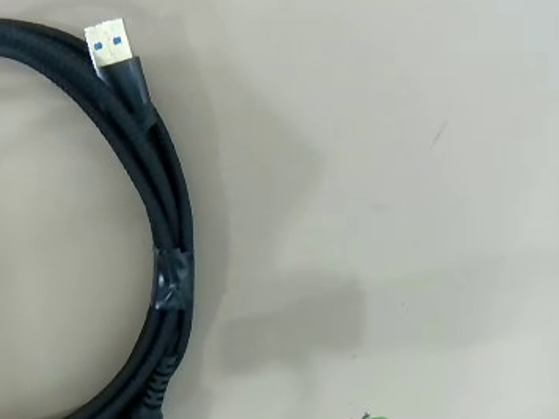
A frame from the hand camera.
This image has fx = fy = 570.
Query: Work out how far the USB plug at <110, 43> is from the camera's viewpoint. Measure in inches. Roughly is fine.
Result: 6 inches.
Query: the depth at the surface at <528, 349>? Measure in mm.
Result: 241 millimetres.
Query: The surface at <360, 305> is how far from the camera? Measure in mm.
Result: 209 millimetres.
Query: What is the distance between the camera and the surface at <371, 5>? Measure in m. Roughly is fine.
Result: 0.19 metres.
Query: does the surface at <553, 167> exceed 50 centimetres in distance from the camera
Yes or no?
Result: No.
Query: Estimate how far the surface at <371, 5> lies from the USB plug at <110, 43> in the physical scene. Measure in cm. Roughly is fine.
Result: 9 centimetres.
